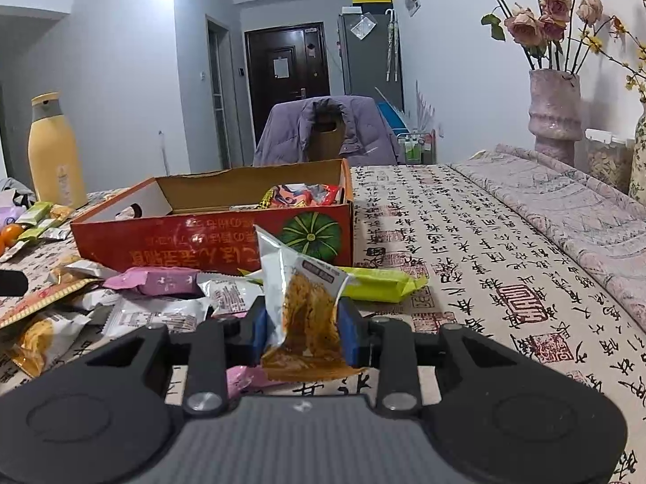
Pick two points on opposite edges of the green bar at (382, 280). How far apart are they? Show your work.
True size ≈ 2.5 cm
Opposite edges: (382, 302), (383, 269)
Apparent size = √((383 − 382)² + (302 − 269)²) = 33 px
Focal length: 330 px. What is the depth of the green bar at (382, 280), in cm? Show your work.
Distance from the camera = focal length × true size / apparent size = 330 × 2.5 / 33 = 25.0 cm
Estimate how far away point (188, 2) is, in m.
2.593
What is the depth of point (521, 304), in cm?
22.6
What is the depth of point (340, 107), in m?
1.224
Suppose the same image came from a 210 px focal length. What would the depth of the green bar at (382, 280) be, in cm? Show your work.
Distance from the camera = focal length × true size / apparent size = 210 × 2.5 / 33 = 15.9 cm
